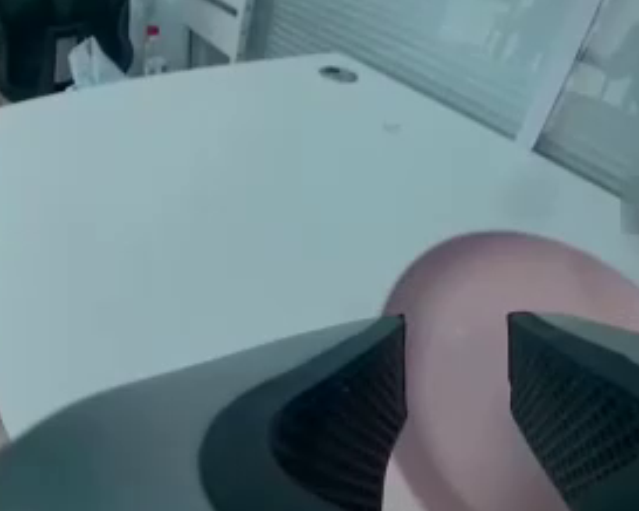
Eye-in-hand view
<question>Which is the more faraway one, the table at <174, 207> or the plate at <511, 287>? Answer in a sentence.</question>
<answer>Comparing how far the table at <174, 207> and the plate at <511, 287> are from the camera, the farther is the table.</answer>
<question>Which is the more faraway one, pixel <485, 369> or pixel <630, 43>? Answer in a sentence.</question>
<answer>Comparing how far pixel <485, 369> and pixel <630, 43> are from the camera, the farther is pixel <630, 43>.</answer>
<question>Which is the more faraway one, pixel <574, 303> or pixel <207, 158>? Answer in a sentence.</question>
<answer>Comparing how far pixel <574, 303> and pixel <207, 158> are from the camera, the farther is pixel <207, 158>.</answer>
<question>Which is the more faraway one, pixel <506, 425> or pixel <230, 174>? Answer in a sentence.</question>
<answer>Comparing how far pixel <506, 425> and pixel <230, 174> are from the camera, the farther is pixel <230, 174>.</answer>
